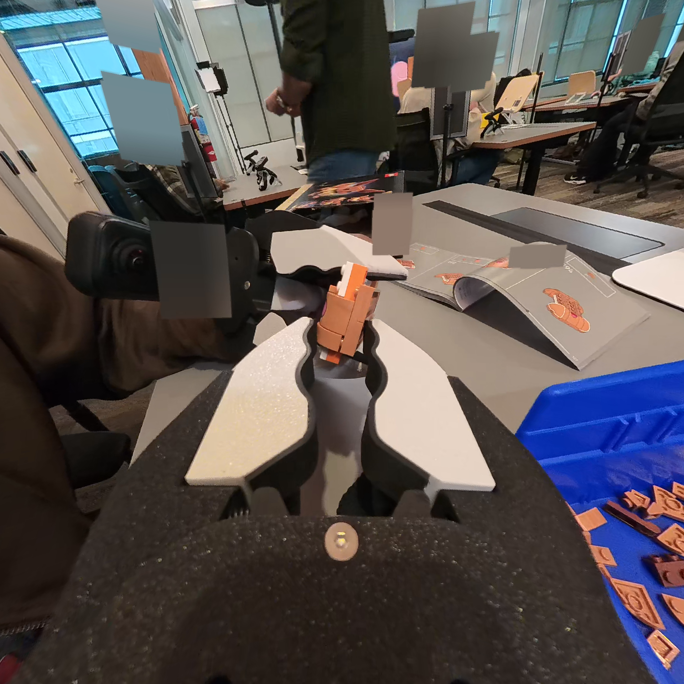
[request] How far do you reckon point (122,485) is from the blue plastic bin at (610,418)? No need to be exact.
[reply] 19 cm
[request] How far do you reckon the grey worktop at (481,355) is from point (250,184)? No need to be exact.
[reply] 224 cm
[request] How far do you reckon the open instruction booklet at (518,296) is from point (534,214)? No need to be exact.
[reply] 38 cm
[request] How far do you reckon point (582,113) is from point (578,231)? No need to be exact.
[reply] 473 cm
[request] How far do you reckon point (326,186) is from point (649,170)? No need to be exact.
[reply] 385 cm
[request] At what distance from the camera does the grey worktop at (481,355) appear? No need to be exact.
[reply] 29 cm
